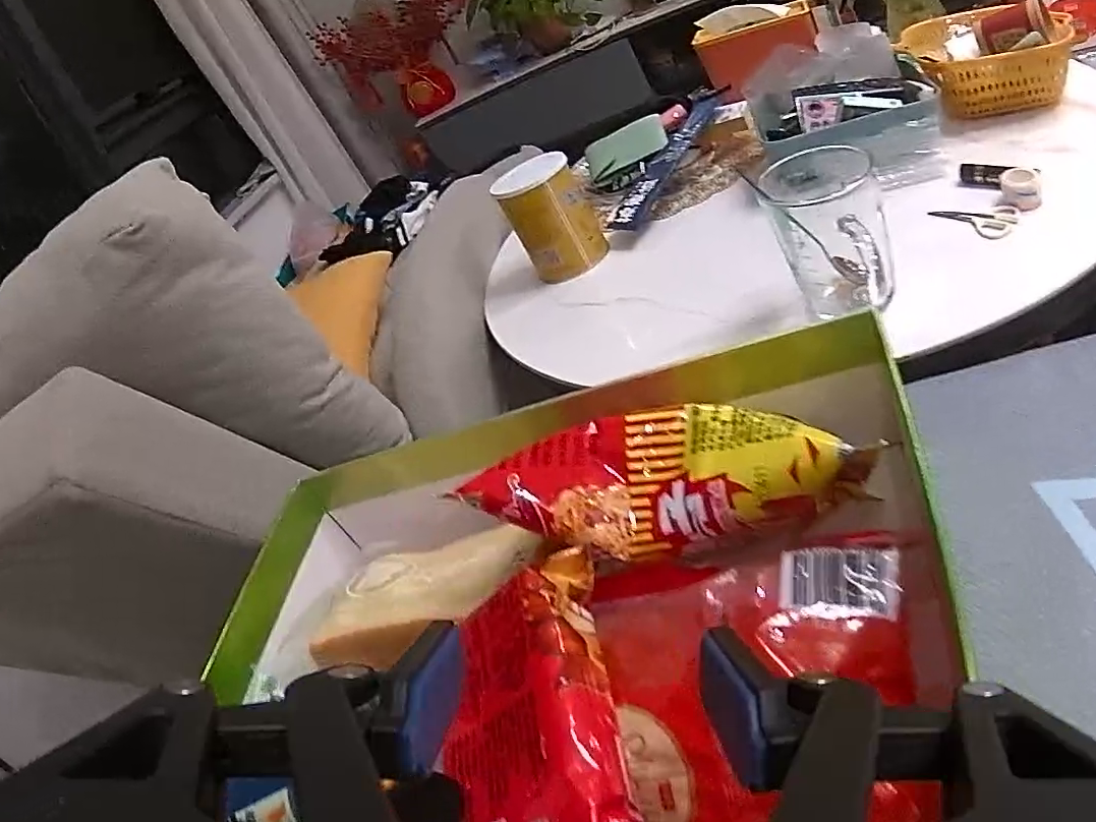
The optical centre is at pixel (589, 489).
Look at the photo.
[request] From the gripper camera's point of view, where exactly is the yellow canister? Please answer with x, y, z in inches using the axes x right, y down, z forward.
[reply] (-0.9, -9.3, 29.1)
